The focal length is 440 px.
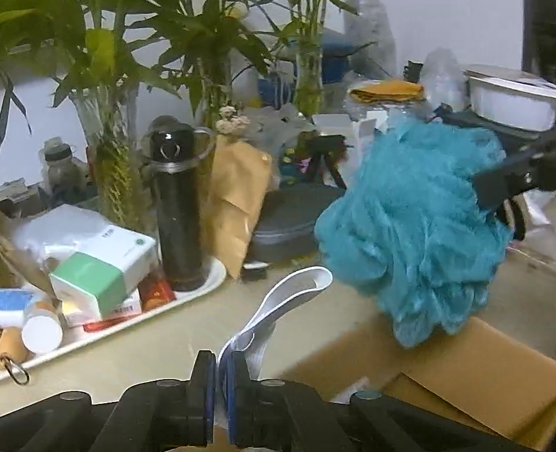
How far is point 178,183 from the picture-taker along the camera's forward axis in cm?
55.4

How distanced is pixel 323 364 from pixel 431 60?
99.6 cm

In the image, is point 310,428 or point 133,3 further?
point 133,3

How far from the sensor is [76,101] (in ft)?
1.90

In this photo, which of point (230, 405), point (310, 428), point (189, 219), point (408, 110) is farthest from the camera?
point (408, 110)

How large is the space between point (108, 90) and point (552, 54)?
124.9 centimetres

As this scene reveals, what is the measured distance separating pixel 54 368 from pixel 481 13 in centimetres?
149.3

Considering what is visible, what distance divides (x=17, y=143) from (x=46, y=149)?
0.503 ft

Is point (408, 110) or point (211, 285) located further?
point (408, 110)

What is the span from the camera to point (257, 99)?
1331mm

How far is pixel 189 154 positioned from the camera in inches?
21.50

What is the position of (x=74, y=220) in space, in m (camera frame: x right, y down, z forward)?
(-0.319, -0.012, 0.637)

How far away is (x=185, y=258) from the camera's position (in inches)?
23.82

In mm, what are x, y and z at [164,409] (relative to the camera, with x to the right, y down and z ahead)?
(-26, 43, 94)

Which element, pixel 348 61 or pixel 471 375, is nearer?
pixel 471 375

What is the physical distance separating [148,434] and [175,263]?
1.782 ft

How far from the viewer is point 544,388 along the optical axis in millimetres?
267

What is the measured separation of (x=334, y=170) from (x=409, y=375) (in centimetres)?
54.8

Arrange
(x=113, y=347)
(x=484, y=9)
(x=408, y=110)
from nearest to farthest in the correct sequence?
(x=113, y=347) → (x=408, y=110) → (x=484, y=9)

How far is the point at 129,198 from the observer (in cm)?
65.8

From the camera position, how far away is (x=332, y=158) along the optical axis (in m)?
0.85

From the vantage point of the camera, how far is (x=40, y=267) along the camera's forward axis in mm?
567

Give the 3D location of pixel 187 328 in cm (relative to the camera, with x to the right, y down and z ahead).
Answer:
(-11.8, 13.4, 55.4)
